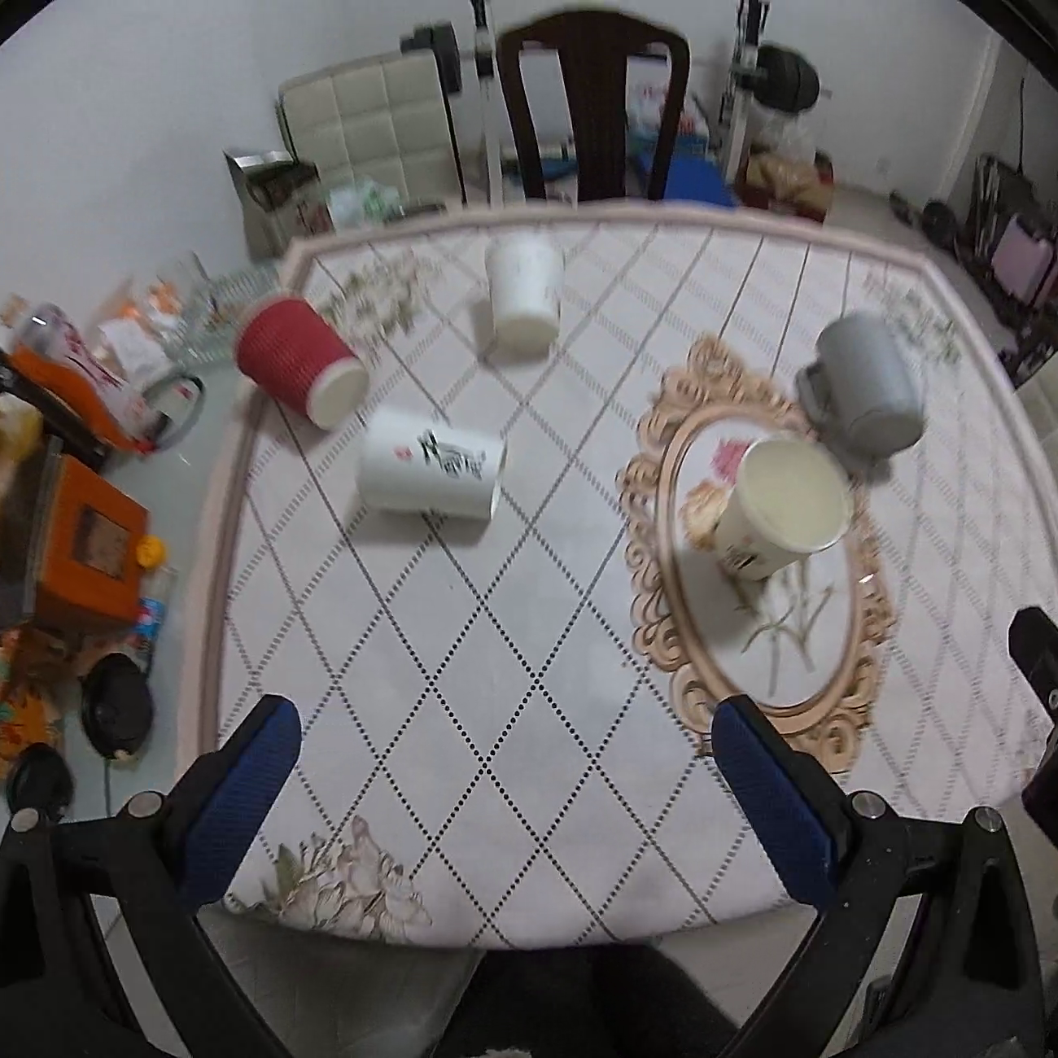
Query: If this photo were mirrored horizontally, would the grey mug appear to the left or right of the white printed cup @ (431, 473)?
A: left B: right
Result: A
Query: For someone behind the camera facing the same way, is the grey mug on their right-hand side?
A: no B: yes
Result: B
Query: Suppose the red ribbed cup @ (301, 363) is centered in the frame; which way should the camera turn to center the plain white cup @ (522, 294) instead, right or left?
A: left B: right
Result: B
